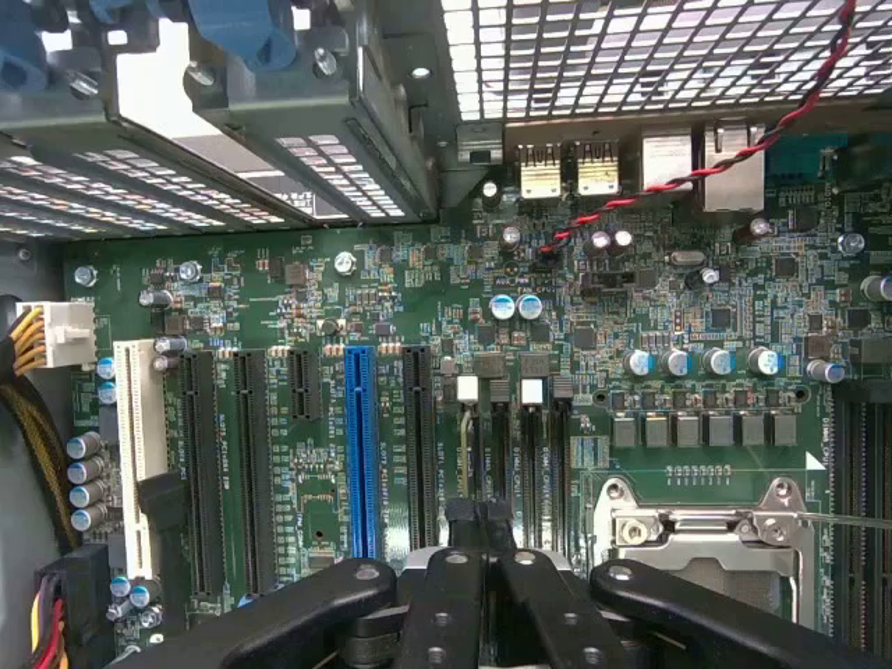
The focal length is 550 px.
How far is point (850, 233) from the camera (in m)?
0.18
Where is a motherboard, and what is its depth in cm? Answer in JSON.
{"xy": [344, 379], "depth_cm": 19.4}
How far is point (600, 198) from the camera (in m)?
0.18
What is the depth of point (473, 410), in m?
0.19
